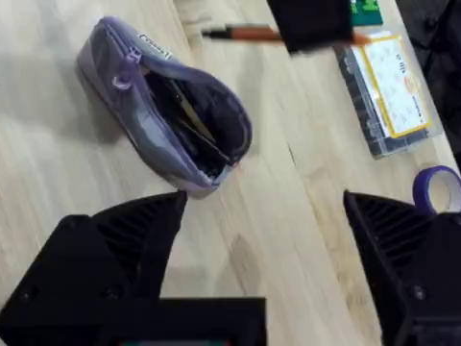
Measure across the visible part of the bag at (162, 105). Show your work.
Actual size ≈ 21.2 cm
Edge pixels: (84, 44), (234, 163)
Apparent size = sqrt((234 - 84)^2 + (163 - 44)^2) = 191 px
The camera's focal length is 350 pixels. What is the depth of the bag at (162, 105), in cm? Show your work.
Depth = focal length * actual size / apparent size = 350 * 21.2 / 191 = 38.8 cm
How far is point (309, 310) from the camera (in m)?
0.471
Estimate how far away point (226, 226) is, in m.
0.445
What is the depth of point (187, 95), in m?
0.423
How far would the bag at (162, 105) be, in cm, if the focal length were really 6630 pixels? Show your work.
Depth = focal length * actual size / apparent size = 6630 * 21.2 / 191 = 735.9 cm
